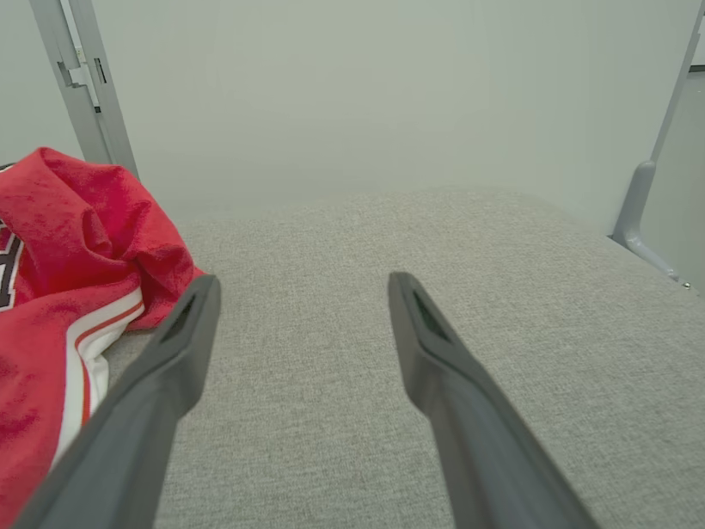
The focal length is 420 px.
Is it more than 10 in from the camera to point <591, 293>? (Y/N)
Y.

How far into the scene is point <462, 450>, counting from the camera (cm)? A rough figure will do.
~7 cm.

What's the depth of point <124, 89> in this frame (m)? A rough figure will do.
~0.59 m.

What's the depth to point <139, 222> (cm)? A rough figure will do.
~24 cm.

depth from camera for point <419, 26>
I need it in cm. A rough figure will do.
~66 cm.

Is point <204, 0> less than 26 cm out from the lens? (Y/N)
N.

